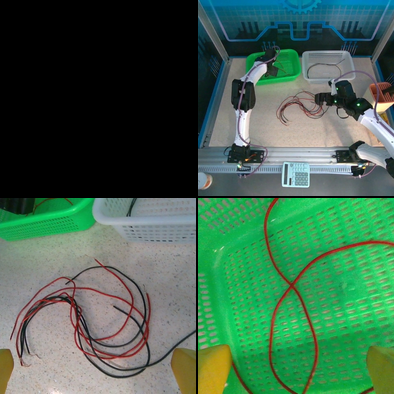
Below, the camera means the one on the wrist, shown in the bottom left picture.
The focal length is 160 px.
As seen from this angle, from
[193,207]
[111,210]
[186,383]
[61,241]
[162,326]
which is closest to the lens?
[186,383]

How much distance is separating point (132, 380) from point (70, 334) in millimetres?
139

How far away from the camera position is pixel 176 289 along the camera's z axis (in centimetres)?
28.7

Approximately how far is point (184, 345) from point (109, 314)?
0.132m

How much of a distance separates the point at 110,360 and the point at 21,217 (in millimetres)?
507

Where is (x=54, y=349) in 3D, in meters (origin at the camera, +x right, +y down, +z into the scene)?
(-0.089, 0.109, 0.320)

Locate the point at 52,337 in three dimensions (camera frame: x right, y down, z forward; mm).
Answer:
(-95, 87, 330)

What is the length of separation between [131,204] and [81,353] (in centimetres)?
33.4

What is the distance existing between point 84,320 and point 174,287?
177mm

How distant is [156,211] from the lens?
0.346 meters

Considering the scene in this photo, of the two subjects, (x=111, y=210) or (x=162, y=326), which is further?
(x=111, y=210)

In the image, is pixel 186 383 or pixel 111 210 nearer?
pixel 186 383

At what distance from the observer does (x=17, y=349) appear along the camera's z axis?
0.343 m

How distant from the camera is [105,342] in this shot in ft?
0.965

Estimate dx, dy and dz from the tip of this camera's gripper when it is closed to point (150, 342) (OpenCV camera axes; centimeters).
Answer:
(9.2, 4.3, 17.9)

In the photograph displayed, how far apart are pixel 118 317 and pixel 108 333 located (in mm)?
36

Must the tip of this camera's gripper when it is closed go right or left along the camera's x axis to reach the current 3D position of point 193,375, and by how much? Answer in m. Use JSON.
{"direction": "right", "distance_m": 0.049}

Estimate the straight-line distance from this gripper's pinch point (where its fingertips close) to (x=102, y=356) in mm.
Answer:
209

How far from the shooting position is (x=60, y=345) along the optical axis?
0.319 m

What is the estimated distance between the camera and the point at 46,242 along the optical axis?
1.408 feet

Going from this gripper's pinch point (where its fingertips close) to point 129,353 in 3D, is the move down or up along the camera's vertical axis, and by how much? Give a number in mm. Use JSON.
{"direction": "down", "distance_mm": 63}

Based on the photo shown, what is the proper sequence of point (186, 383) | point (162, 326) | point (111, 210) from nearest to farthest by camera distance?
1. point (186, 383)
2. point (162, 326)
3. point (111, 210)

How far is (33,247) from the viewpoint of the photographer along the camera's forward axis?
1.442 feet

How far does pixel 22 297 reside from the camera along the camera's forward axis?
393mm

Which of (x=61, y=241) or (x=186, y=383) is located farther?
(x=61, y=241)

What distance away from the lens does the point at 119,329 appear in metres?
0.294

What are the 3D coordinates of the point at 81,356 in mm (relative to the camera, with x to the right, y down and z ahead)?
(-31, 115, 299)
